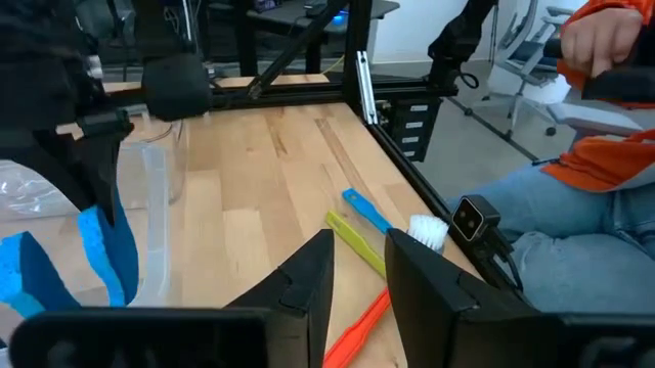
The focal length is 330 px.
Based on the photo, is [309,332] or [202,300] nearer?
[309,332]

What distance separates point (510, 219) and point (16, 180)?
0.882 m

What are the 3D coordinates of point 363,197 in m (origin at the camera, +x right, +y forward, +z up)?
(0.046, 0.450, -0.014)

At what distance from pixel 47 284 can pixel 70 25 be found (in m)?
0.197

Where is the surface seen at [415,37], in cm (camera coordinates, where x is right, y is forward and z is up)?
(81.4, 316.3, 144.4)

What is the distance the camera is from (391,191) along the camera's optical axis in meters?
0.499

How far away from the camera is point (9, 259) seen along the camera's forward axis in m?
0.232

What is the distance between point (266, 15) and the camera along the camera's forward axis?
110.5cm

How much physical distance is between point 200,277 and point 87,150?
0.602ft

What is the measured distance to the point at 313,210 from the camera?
455mm

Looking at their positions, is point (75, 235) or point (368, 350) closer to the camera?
point (368, 350)

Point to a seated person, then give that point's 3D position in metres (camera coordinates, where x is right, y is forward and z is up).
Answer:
(574, 194), at (0.540, 0.724, -0.016)

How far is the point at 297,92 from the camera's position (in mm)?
727

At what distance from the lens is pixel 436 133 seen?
2274 millimetres

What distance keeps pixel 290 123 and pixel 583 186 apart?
2.124 feet

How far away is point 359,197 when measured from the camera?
45.4 cm

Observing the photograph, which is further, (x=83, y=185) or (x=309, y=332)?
(x=83, y=185)

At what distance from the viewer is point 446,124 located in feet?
7.889
